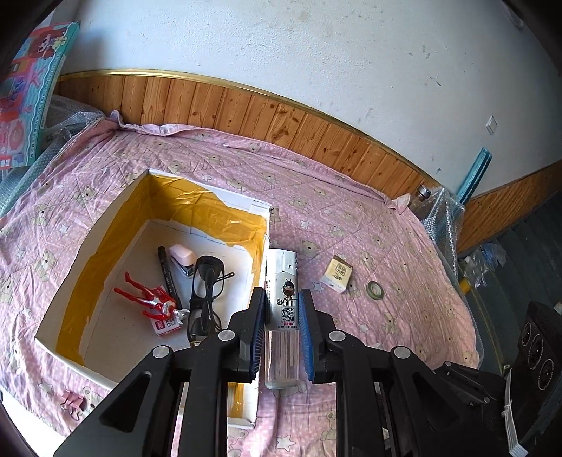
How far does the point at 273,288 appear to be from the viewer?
0.382ft

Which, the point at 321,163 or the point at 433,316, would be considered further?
the point at 321,163

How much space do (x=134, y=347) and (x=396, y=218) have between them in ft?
3.180

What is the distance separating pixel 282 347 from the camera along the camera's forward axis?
10.5cm

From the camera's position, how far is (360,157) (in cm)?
75.8

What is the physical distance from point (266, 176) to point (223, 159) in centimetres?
14.3

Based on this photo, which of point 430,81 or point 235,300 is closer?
point 235,300

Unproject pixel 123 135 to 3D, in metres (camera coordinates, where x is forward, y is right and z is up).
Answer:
(0.503, -0.511, 0.334)

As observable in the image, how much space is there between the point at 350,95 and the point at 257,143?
36.3 cm

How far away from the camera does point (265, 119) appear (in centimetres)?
63.1

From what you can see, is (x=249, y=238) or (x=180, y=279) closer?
(x=180, y=279)

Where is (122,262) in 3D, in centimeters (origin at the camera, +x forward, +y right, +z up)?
(28.6, -26.2, -4.0)

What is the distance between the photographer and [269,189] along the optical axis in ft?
1.978

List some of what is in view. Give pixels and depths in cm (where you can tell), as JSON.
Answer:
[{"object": "clear spray bottle", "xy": [281, 299]}, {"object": "pink stapler", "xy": [183, 258], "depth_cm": 30.6}, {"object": "wooden headboard", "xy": [245, 105], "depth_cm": 58.8}, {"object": "white box", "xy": [105, 225], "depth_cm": 21.5}, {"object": "black pen", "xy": [168, 277], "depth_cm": 30.2}]

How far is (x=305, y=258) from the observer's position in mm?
466

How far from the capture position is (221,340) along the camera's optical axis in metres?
0.076

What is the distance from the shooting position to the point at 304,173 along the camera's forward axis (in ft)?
2.454

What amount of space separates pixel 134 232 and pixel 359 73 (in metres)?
0.768
